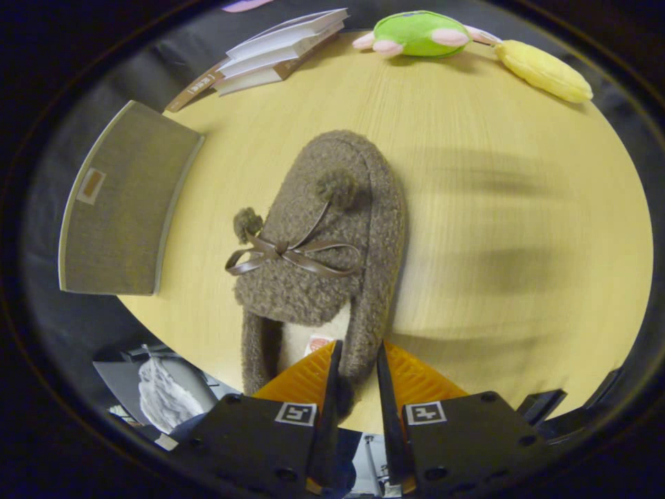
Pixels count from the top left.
the brown fuzzy slipper located at (x=324, y=249) distance to camera = 5 inches
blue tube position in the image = no blue tube in this image
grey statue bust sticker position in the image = no grey statue bust sticker visible
camera depth of the round wooden table located at (x=504, y=229) = 6 inches
